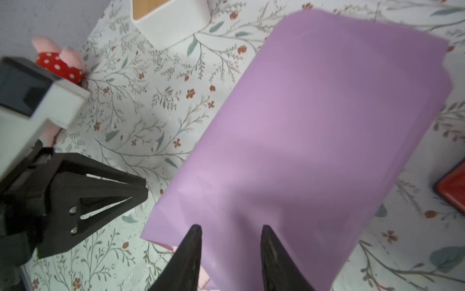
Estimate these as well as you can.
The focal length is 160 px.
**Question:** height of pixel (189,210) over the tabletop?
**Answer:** 7.6 centimeters

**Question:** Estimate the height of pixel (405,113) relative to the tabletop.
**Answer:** 7.7 centimeters

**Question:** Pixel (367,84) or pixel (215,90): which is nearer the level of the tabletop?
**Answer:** pixel (215,90)

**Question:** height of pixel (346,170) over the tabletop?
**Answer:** 7.5 centimeters

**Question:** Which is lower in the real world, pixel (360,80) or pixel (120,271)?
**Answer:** pixel (120,271)

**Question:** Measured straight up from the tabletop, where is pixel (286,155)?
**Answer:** 7.6 centimeters

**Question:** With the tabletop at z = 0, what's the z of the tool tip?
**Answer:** 10.3 centimeters

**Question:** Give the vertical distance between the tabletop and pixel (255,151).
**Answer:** 7.7 centimeters

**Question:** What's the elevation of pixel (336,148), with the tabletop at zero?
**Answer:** 7.6 centimeters

